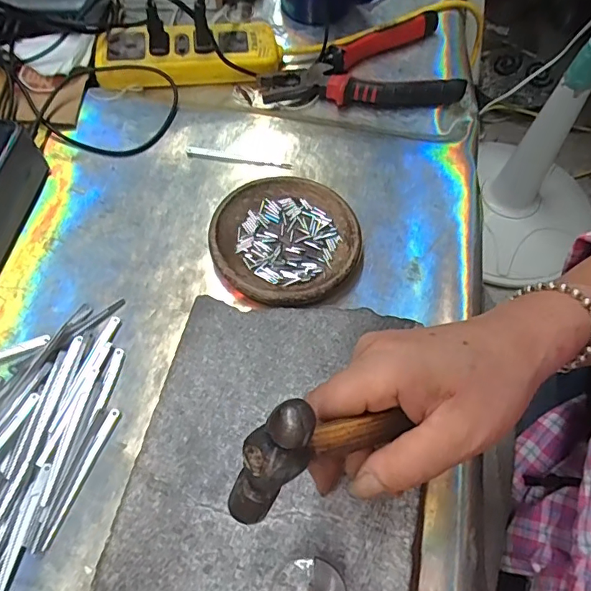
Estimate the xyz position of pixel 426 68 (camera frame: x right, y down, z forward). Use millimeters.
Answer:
(135, -235, 514)

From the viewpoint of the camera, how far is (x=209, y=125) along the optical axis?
452 millimetres

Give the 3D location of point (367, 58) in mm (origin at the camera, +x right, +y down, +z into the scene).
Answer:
(74, -241, 505)

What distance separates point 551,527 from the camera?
0.354 meters

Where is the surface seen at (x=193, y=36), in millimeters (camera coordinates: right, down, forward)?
(-98, -248, 476)

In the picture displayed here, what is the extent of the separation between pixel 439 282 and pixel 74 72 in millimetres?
380

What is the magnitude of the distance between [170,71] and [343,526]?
0.423m

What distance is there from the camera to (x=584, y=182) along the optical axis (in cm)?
110.0

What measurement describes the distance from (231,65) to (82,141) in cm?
15.5

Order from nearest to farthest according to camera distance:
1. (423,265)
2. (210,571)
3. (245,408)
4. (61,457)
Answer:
1. (210,571)
2. (245,408)
3. (61,457)
4. (423,265)

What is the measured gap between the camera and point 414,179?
0.432 meters

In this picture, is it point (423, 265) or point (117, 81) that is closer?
point (423, 265)

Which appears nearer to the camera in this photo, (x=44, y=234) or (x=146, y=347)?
(x=146, y=347)

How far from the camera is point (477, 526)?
31.0 cm

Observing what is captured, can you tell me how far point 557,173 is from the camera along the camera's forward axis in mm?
1088

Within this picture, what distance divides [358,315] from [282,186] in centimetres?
14.9

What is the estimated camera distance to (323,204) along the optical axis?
15.96 inches

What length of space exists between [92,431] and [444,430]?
0.748 feet

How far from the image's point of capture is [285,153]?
44.1 cm

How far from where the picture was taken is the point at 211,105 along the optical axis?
484 mm

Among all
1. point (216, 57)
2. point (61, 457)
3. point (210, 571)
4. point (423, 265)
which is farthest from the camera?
point (216, 57)

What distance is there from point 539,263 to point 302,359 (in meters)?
0.828

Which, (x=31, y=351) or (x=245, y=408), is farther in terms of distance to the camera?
(x=31, y=351)
